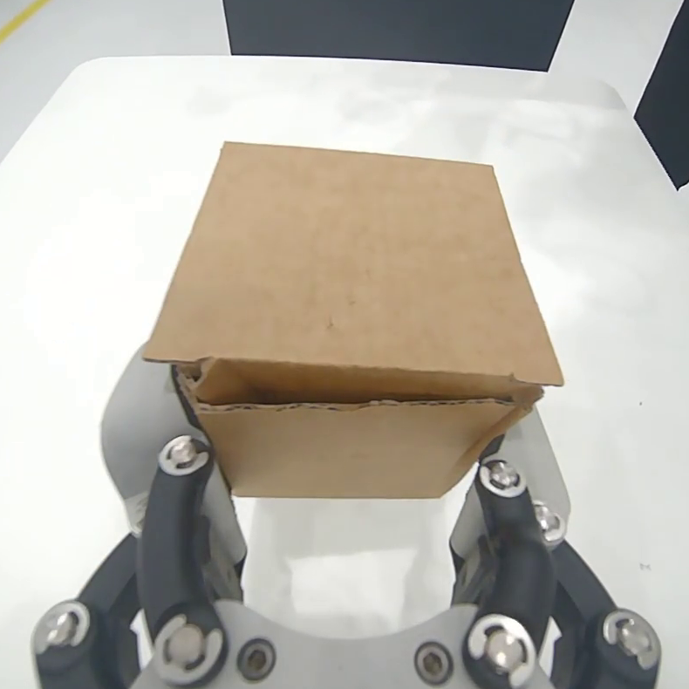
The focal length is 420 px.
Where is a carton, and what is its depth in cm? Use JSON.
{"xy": [351, 325], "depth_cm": 8.4}
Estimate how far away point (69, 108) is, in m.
0.396
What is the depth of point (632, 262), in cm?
30.3
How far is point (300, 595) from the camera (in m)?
0.191
